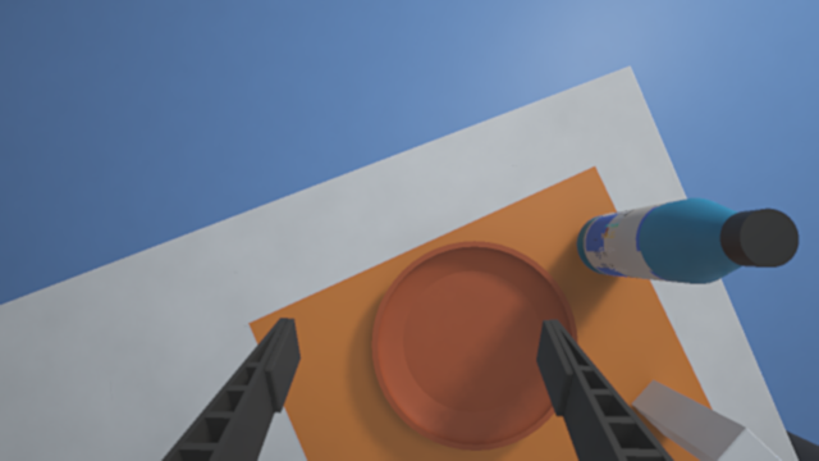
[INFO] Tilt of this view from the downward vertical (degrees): 3
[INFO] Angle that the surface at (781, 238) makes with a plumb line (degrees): 90
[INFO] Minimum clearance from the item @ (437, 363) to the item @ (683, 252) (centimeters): 3.5
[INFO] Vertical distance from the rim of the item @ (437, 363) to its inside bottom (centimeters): 1.3
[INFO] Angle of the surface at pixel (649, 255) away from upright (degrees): 0
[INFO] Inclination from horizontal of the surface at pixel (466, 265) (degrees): 16
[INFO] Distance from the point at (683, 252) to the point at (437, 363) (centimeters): 20.9
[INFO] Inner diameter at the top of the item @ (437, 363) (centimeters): 16.7
